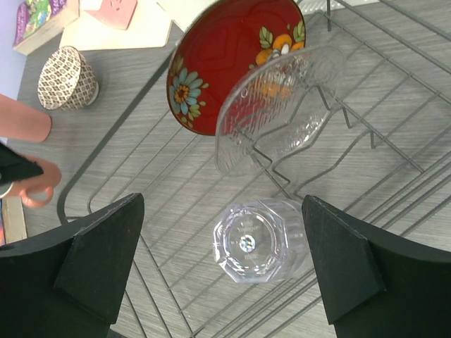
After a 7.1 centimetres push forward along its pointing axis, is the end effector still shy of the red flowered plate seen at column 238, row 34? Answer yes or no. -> yes
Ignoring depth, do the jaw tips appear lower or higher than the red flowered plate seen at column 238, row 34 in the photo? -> lower
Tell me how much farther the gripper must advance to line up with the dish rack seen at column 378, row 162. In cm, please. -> 10.5 centimetres
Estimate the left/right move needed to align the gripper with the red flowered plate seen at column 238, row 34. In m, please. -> 0.013 metres right
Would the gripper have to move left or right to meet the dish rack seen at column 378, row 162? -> right
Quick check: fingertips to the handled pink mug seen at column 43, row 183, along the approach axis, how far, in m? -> 0.172 metres
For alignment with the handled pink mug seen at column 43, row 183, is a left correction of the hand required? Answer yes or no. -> yes
